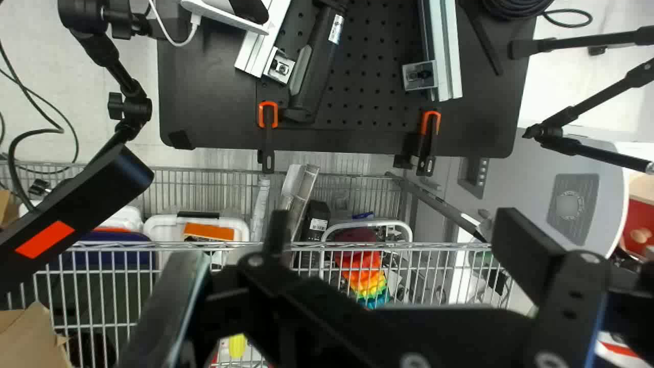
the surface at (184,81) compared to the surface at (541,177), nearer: the surface at (184,81)
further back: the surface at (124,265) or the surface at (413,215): the surface at (413,215)
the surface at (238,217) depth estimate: 110.6 cm
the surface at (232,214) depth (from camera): 111.9 cm
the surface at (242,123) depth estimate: 60.3 cm
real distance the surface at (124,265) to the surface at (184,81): 60.3 cm
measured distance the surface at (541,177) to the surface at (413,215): 60.8 cm
